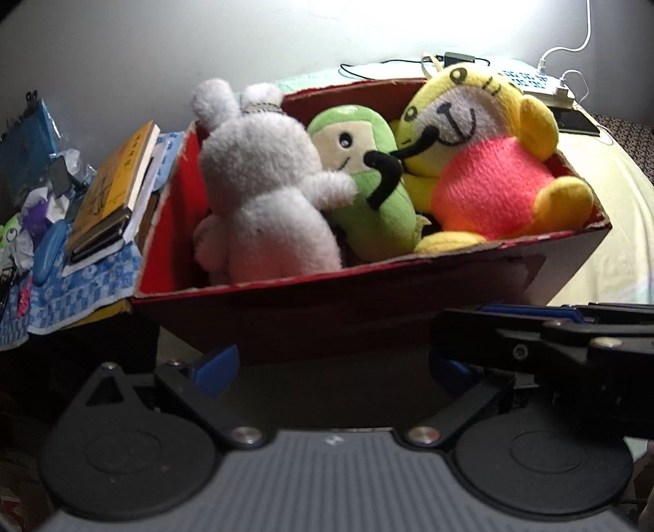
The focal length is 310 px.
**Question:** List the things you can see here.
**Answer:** There are three stuffed toys in a red box, a stack of books, a blue checkered cloth, white cables, a power strip, a dark phone-like device and a black and grey gripper.

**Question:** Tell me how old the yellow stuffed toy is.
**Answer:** The photo can't show how old the yellow stuffed toy is.

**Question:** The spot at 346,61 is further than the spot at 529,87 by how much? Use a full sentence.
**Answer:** The front-to-back separation from the spot at 529,87 back to the spot at 346,61 is 14.3 cm.

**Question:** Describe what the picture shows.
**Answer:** A black and grey gripper is in front of an open red box holding a whitish, a green and a yellow-and-pink stuffed toy, with books on a blue checkered cloth to the left and cables by the wall behind.

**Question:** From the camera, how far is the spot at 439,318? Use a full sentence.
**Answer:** From the look of it, the spot at 439,318 is 10.6 cm from the camera.

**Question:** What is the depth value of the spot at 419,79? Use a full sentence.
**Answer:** The distance from the camera to the spot at 419,79 comes out to 23.1 cm.

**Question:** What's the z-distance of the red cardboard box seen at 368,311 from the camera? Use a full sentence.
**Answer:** The red cardboard box seen at 368,311 lies at roughly 17.3 cm from the camera.

